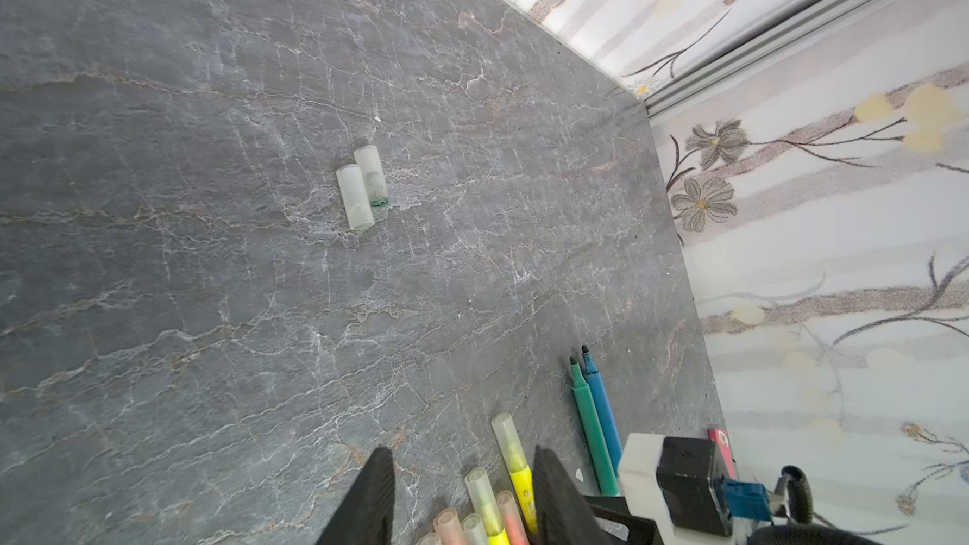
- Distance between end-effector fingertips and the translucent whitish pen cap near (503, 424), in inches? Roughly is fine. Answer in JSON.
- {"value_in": 7}
